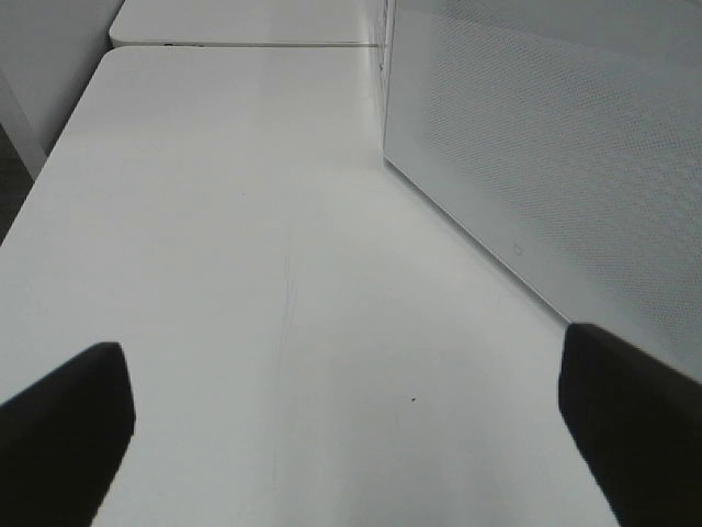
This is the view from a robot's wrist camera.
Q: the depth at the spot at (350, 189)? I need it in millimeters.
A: 535 mm
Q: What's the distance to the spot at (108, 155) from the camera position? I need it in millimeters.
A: 560 mm
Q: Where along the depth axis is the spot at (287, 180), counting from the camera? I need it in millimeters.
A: 542 mm
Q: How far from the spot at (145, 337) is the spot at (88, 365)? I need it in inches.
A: 13.4 in
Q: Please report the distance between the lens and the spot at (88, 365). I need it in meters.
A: 0.104 m
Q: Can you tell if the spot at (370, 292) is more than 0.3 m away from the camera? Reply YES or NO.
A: YES
